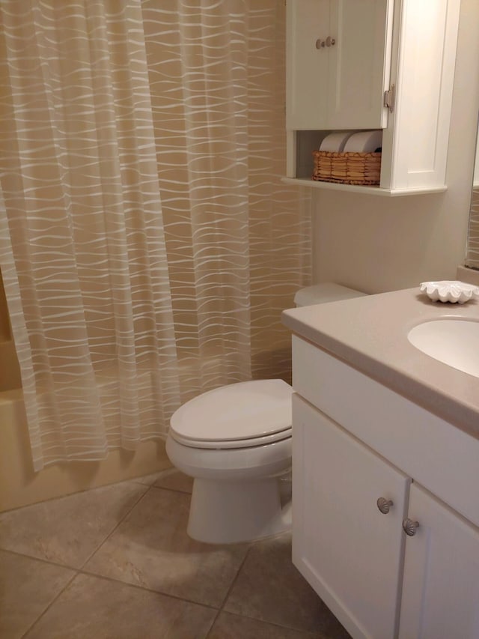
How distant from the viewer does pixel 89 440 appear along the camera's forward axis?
2.03m

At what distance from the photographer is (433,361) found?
0.99 metres

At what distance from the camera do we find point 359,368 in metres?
1.08

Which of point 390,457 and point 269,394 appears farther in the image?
point 269,394

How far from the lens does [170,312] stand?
2010 millimetres

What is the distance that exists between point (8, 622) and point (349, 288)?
150 cm

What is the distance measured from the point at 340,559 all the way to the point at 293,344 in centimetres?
51

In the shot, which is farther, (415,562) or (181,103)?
(181,103)

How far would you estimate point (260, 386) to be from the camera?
1891mm

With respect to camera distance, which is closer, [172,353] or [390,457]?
[390,457]

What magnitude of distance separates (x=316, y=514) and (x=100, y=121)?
4.44 ft

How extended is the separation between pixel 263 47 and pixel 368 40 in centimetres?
61

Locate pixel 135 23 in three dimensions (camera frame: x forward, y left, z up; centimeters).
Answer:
(170, 33, 93)

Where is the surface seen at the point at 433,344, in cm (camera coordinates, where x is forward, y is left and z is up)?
(123, -44, -6)

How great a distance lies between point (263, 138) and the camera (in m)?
2.03

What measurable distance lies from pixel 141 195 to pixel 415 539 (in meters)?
1.36

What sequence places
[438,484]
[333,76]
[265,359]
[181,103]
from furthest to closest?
[265,359]
[181,103]
[333,76]
[438,484]

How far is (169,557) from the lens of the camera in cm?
176

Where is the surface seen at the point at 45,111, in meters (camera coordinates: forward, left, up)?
(1.69, 0.60, 0.65)

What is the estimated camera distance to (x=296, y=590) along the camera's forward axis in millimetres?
1609

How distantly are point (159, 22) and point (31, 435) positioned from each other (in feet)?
4.81

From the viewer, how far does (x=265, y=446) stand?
5.33ft

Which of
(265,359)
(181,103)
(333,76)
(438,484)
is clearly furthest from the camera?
(265,359)
